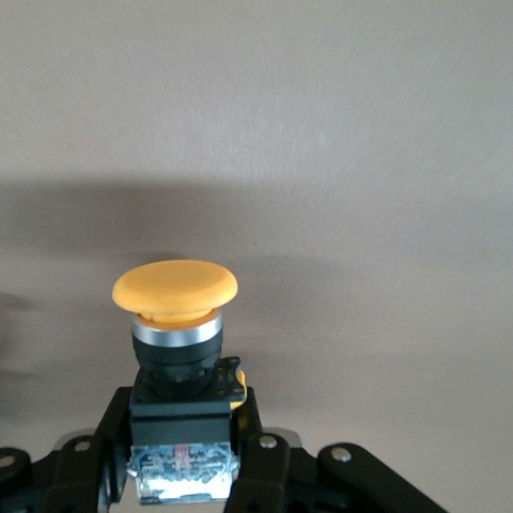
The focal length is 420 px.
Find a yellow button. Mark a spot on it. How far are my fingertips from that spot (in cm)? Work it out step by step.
Where the fingertips would meet: at (184, 408), depth ≈ 16.4 cm
Yellow button: at (168, 291), depth ≈ 12.8 cm
Ahead = object depth - fingertip depth = 12.8 - 16.4 = -3.6 cm
Right of the fingertips ≈ -0.3 cm
Down from the fingertips ≈ -5.0 cm
Total distance = sqrt(ahead^2 + right^2 + down^2) = sqrt((-3.6)^2 + (-0.3)^2 + (-5.0)^2) = 6.2 cm
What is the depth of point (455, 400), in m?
0.202
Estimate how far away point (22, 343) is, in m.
0.188
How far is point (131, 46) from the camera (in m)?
0.165
